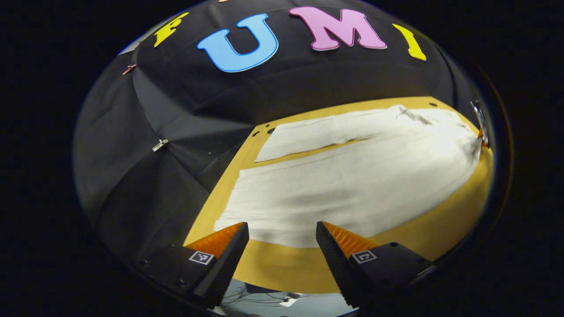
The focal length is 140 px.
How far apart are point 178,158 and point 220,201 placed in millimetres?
625

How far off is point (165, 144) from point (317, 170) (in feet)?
2.881

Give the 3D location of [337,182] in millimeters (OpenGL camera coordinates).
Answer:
(122, -52, -288)

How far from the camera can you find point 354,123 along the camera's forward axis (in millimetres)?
451

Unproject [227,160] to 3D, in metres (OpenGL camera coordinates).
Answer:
(-0.360, 0.005, -0.893)

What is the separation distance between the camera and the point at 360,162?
0.999 ft

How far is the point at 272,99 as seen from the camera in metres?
0.632

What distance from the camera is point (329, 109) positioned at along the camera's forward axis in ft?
2.012

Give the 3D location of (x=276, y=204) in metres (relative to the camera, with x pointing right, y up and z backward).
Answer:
(-0.011, -0.109, -0.302)

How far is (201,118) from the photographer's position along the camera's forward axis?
27.76 inches

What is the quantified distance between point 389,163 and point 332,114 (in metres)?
0.398

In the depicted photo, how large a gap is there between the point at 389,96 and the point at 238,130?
35.34 inches

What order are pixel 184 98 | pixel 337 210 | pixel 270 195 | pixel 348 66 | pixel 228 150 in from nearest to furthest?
pixel 337 210
pixel 270 195
pixel 348 66
pixel 184 98
pixel 228 150

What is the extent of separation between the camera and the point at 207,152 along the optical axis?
0.818m

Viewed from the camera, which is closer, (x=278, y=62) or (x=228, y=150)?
(x=278, y=62)

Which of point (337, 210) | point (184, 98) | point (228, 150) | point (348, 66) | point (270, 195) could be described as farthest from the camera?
point (228, 150)

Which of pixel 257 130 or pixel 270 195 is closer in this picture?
pixel 270 195

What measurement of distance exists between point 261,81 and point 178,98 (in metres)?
0.513

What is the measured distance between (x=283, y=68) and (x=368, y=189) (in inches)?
23.38

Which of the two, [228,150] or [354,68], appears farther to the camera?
[228,150]

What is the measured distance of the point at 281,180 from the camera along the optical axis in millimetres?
362

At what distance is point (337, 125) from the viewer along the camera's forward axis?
0.476 m

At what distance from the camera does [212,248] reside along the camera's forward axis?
0.083 meters
